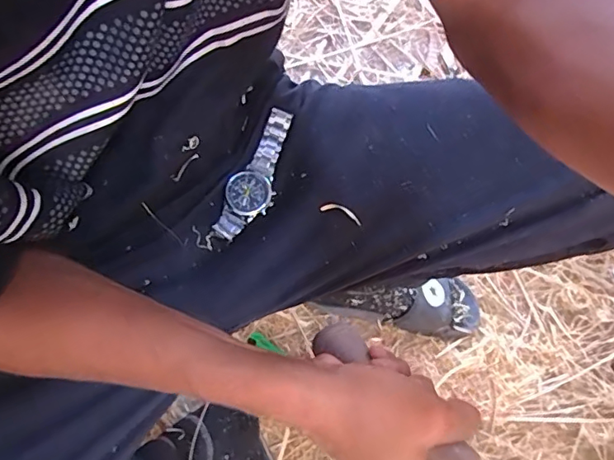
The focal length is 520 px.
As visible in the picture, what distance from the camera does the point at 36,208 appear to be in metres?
0.290

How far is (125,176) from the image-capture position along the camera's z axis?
0.363 meters

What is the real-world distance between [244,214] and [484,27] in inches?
9.91

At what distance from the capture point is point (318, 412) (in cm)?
27.8

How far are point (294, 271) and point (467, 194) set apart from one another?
0.468 ft

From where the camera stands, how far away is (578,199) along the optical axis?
0.367 metres

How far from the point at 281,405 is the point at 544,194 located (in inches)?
9.18

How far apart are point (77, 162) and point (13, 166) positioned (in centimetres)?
3.7

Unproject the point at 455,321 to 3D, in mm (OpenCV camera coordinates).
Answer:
(208, 130, 743)

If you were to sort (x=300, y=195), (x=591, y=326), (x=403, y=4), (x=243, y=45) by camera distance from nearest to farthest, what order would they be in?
(x=243, y=45) → (x=300, y=195) → (x=591, y=326) → (x=403, y=4)

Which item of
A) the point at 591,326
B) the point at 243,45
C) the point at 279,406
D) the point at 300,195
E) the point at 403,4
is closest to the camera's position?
the point at 279,406

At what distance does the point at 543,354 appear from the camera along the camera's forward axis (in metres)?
0.746

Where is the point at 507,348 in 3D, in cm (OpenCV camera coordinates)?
(28.1, 16.7, 74.6)

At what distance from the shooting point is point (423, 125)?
0.399 metres

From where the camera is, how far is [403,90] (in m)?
0.422

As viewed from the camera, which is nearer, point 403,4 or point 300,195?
point 300,195

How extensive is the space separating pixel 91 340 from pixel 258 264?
0.159 metres

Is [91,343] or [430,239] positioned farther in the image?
[430,239]

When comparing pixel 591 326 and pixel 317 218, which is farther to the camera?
pixel 591 326

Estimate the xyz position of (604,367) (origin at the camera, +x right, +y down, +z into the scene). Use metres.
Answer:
(0.414, 0.192, 0.747)

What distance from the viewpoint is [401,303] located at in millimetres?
697

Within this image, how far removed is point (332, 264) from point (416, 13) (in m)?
0.638

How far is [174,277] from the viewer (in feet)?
1.359
